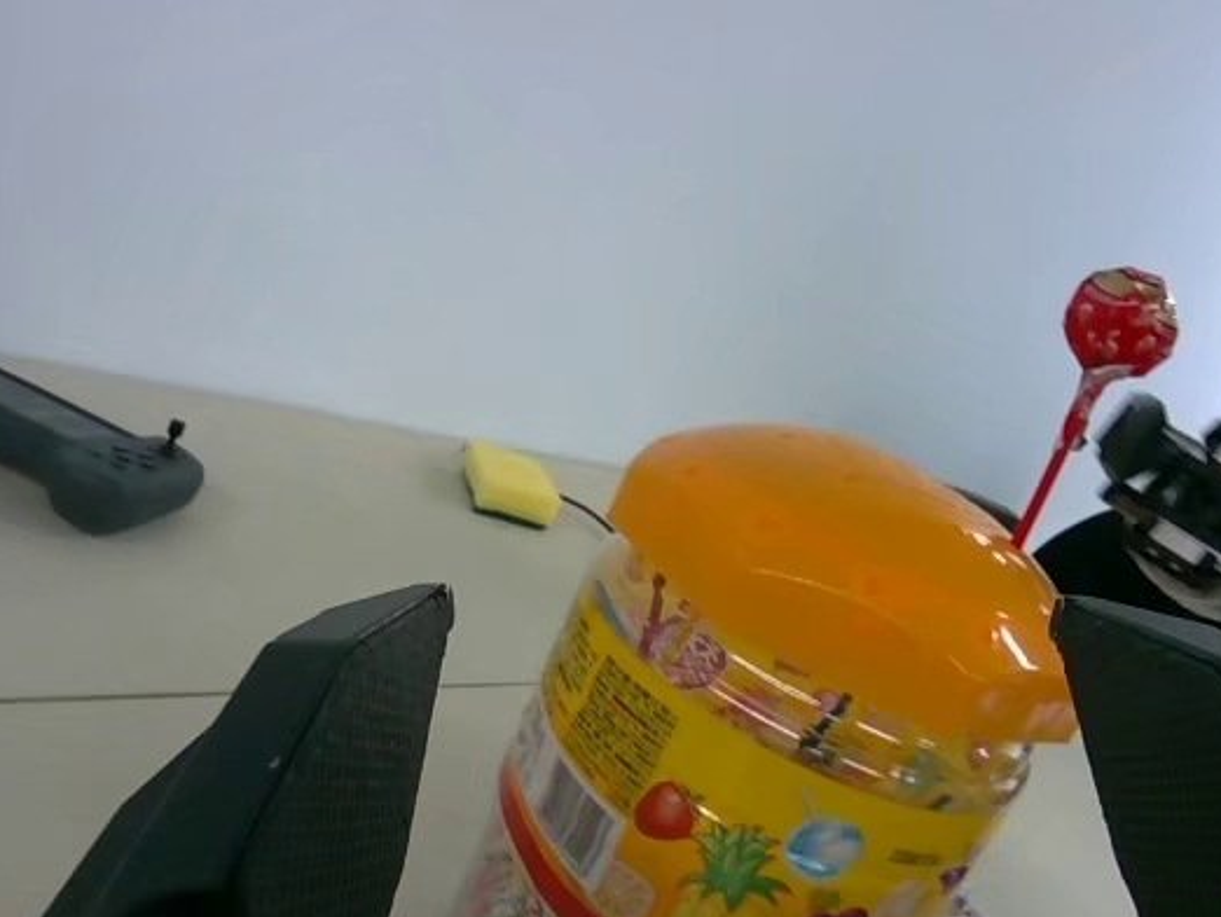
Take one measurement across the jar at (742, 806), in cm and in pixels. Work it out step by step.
True size ≈ 10.1 cm
Endpoints: (524, 715), (956, 895)
Size in pixels = √((956 − 524)² + (895 − 715)²) = 468 px
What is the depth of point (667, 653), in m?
0.174
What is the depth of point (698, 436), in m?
0.198
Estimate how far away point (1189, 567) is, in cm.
34.4
